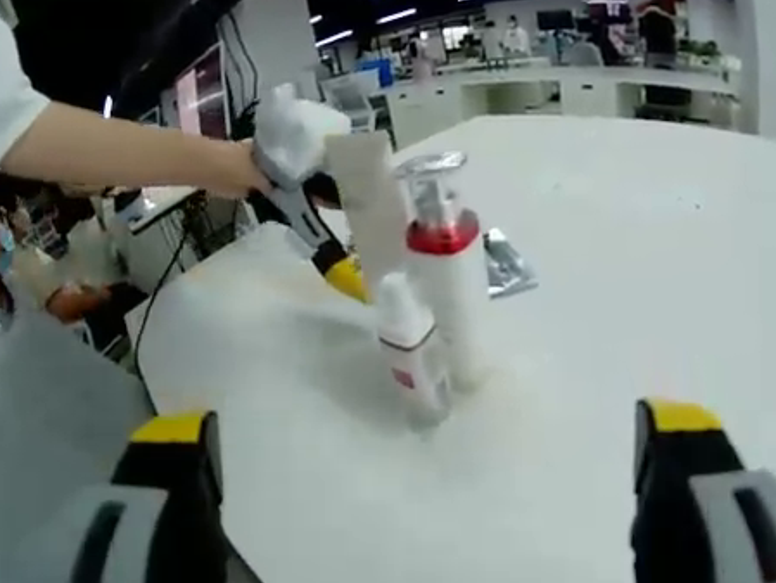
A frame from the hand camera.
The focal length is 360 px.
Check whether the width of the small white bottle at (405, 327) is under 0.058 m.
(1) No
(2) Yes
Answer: 2
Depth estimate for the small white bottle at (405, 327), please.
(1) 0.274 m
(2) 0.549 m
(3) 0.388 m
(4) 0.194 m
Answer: 4
